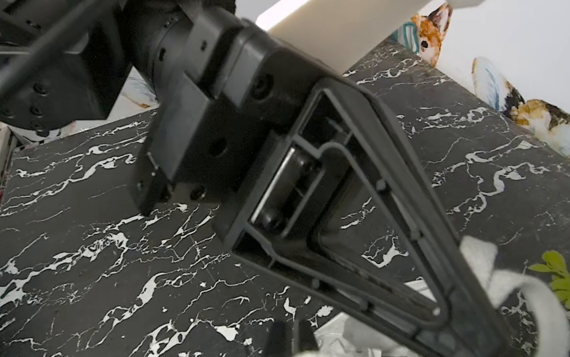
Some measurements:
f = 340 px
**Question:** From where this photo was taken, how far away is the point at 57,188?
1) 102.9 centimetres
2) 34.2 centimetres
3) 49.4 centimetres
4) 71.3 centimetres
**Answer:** 3)

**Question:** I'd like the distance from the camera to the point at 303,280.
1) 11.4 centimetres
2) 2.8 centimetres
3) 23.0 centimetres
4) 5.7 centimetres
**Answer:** 1)

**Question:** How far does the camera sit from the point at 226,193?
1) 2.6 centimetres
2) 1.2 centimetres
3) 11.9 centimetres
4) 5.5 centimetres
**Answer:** 3)

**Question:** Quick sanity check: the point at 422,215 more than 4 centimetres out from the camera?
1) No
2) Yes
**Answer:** 2)

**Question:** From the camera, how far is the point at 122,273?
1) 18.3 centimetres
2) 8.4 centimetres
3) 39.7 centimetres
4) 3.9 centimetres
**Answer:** 3)

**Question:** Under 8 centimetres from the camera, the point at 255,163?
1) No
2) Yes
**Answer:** 1)

